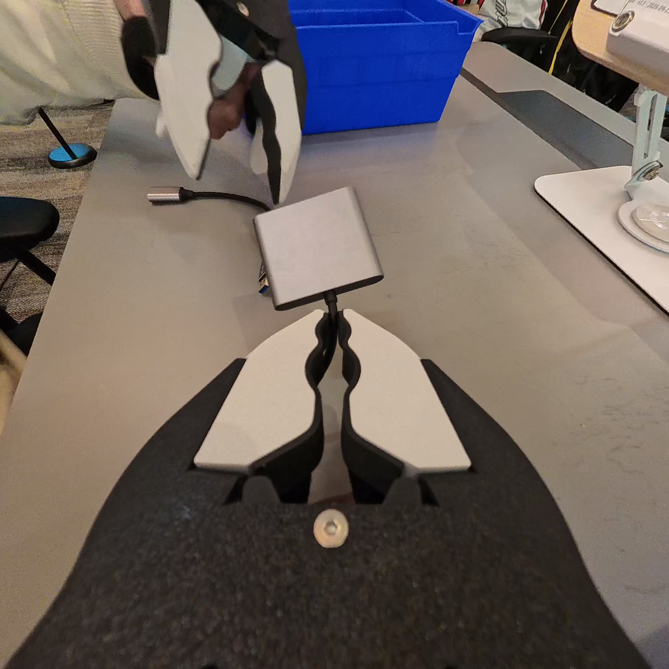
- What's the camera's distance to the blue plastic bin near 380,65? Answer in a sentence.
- The blue plastic bin near 380,65 sits about 329 mm away.
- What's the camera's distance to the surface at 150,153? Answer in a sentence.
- The surface at 150,153 sits about 338 mm away.
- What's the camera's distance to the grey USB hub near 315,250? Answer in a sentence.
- The grey USB hub near 315,250 sits about 141 mm away.
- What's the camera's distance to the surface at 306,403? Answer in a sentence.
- The surface at 306,403 sits about 78 mm away.
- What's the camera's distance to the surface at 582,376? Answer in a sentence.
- The surface at 582,376 sits about 201 mm away.
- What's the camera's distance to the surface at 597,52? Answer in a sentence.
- The surface at 597,52 sits about 231 mm away.
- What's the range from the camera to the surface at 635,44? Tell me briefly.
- Close to 199 mm.
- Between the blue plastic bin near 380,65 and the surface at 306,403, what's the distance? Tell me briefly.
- Estimated: 422 mm.
